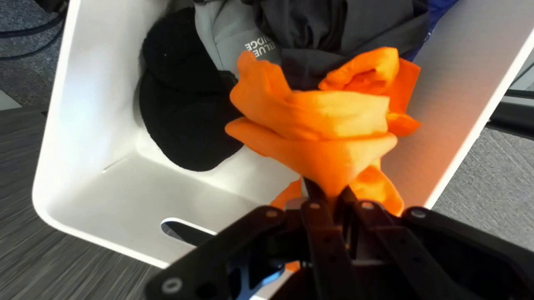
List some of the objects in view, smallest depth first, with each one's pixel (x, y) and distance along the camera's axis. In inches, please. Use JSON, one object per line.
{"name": "black fabric garment", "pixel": [316, 38], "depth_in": 9.6}
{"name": "gray fabric garment", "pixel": [227, 28], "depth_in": 11.4}
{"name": "black beanie", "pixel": [173, 50], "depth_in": 12.3}
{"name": "white plastic bin", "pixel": [101, 179], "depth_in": 12.4}
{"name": "black fabric garment", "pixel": [186, 108], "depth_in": 12.7}

